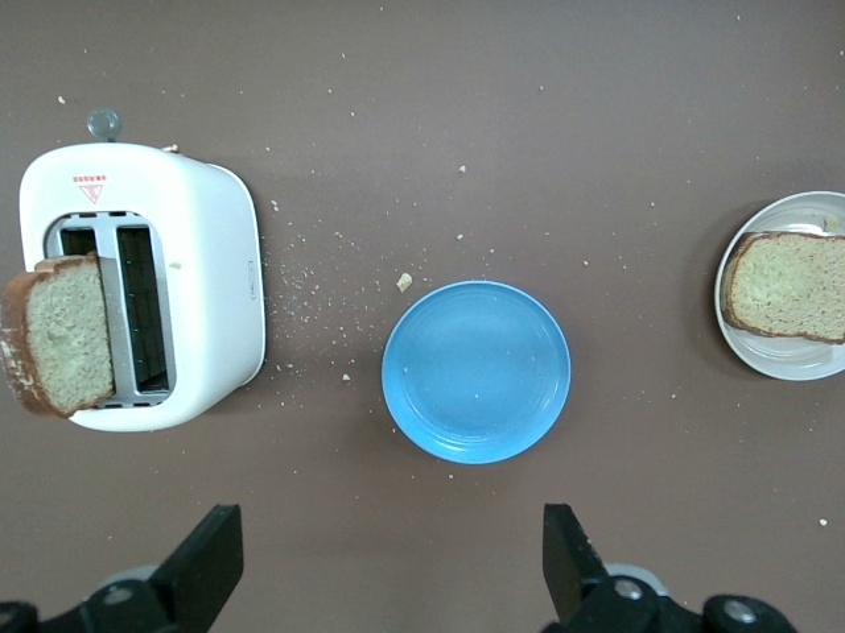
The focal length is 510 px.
**Distance from the end of the fingers to the toaster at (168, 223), please.
(A) 12.0 inches
(B) 8.6 inches
(C) 6.1 inches**
A

**Distance from the end of the fingers to the blue plate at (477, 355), please.
(A) 7.2 inches
(B) 15.5 inches**
B

